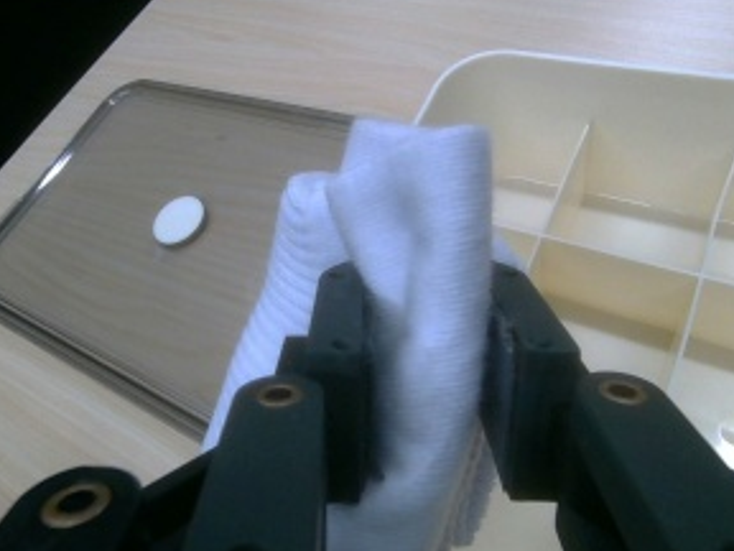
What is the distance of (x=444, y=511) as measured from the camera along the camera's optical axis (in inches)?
3.45

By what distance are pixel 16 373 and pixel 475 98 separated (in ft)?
0.992

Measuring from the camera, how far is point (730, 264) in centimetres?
23.9

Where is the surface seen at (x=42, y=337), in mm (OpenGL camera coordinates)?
(-198, -38, -336)

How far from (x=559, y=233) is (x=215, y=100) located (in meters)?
0.272

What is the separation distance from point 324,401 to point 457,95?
20.4cm

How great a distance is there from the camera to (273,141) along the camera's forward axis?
14.25 inches

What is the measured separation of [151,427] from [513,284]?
0.804 feet

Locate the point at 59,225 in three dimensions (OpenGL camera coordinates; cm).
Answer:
(-21.3, 3.5, -38.3)

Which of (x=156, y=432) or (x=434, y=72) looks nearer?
(x=156, y=432)

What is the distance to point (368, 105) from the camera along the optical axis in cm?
35.4

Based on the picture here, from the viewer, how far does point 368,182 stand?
0.295 ft

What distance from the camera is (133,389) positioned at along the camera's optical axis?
29.8 centimetres

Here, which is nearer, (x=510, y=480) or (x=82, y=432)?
(x=510, y=480)

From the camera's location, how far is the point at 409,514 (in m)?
0.084

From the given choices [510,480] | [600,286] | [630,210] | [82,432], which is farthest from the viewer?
[82,432]

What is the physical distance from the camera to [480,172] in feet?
0.273

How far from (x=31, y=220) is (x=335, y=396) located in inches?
15.88

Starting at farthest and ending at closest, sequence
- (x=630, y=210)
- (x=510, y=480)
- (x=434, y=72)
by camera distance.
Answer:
(x=434, y=72)
(x=630, y=210)
(x=510, y=480)

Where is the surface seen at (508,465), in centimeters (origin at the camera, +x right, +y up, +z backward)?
(1.9, -2.6, -7.6)

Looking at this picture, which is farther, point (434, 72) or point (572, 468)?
point (434, 72)

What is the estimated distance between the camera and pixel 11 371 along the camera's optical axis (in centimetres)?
33.0

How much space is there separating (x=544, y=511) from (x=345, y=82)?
0.284 metres
